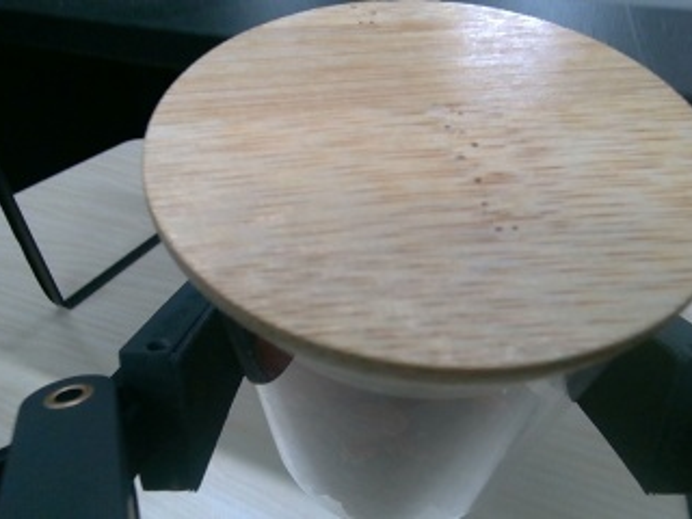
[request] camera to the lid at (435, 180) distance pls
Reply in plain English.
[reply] From the viewpoint of this photo, the lid at (435, 180) is 61 mm away.
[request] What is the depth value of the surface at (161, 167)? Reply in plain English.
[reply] Relative to the camera, the surface at (161, 167) sits at a depth of 62 mm.
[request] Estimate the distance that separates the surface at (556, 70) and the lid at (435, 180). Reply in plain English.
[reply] A string stretched from the surface at (556, 70) to the lid at (435, 180) would measure 37 mm.
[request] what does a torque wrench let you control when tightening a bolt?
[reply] how much torque is applied
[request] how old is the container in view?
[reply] can't tell from the photo
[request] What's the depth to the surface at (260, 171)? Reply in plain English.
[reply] Along the camera's viewing axis, the surface at (260, 171) is 62 mm out.
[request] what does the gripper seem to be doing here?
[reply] It seems to be grasping or about to grasp a translucent jar with a round wooden top.
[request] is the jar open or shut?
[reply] It looks shut, with the round wooden piece covering its top.
